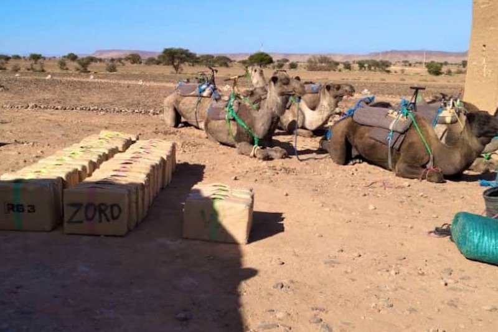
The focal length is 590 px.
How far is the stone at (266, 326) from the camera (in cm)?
481.6
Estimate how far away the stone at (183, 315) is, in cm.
489.1
